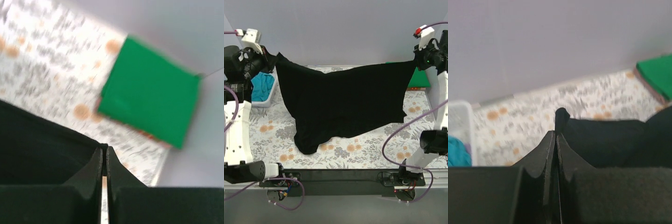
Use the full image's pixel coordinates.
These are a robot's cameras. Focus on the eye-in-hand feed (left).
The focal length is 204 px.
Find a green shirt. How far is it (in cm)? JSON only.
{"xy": [150, 99], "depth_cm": 51.3}
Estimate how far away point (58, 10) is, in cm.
53.8
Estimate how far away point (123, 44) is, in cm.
51.2
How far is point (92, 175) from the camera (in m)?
0.091
